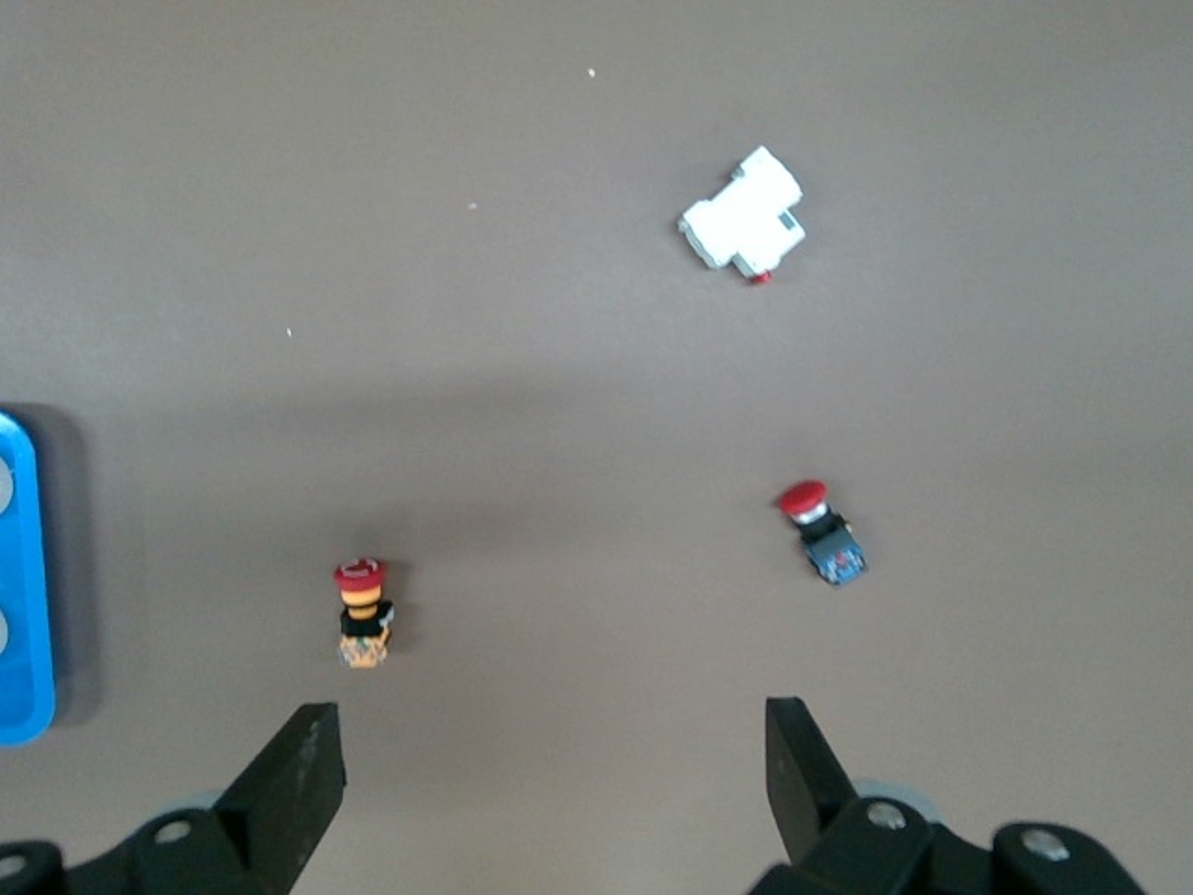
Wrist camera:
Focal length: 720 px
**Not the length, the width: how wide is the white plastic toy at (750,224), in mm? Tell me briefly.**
About 84 mm across.

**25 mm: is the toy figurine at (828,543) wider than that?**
Yes.

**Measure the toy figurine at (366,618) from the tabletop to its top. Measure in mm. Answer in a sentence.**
It's 34 mm tall.

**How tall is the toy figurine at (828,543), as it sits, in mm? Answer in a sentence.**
It's 31 mm tall.

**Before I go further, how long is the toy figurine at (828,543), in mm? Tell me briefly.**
close to 85 mm

